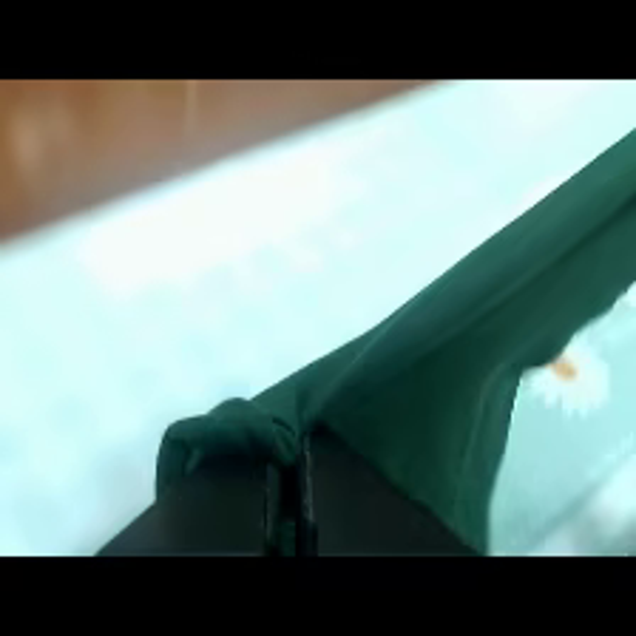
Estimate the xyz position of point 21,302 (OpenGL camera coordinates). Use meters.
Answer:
(-0.297, 0.029, -0.736)

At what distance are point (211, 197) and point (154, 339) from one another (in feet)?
0.735

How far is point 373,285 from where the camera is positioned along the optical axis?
0.842 m

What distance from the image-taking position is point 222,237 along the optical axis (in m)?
0.838

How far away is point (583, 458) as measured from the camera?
0.762 m

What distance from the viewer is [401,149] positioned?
0.980 m

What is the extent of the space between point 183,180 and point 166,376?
28.7cm

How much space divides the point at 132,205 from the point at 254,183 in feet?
0.532

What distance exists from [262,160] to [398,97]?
0.264 m

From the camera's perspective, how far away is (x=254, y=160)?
3.003 feet

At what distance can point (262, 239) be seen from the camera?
0.846 m

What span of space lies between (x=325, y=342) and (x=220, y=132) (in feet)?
1.097

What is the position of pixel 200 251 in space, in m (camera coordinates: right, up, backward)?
(-0.115, 0.094, -0.819)

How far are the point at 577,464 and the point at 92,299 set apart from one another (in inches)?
22.38

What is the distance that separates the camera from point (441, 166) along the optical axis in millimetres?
977

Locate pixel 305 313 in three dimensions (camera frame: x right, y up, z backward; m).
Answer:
(0.010, 0.018, -0.799)

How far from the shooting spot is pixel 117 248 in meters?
0.799

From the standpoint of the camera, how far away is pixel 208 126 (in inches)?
35.38
